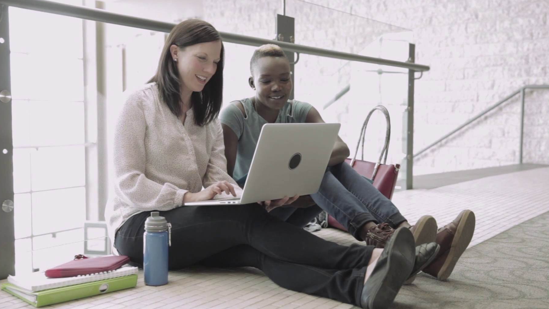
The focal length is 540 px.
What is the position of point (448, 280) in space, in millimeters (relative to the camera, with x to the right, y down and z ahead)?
(510, 367, 1578)

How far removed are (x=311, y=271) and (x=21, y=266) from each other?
835mm

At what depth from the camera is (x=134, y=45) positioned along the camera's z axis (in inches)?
70.2

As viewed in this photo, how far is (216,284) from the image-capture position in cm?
152

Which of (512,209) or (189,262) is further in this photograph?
(512,209)

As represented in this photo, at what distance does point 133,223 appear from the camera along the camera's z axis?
1520mm

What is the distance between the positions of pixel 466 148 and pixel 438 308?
540cm

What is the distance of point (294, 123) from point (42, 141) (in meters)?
0.75

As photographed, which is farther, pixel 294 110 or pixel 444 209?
pixel 444 209

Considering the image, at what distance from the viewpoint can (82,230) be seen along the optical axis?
170cm

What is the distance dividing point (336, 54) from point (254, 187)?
1.51 metres

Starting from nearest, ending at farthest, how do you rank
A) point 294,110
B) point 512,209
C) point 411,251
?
point 411,251 → point 294,110 → point 512,209

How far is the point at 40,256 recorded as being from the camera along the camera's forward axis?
161 cm

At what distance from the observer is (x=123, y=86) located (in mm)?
1743

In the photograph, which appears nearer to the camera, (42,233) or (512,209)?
(42,233)

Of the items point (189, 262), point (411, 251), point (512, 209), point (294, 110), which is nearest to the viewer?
point (411, 251)

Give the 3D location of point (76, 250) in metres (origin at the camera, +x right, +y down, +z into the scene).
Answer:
(-0.62, 0.30, 1.70)

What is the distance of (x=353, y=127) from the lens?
9.88 feet

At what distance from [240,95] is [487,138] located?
482 centimetres

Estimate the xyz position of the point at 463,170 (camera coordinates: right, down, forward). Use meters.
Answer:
(1.85, 0.16, 5.29)

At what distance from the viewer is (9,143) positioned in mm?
1483

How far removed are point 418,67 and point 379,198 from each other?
76.9 inches

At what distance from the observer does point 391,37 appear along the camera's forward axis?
3362mm
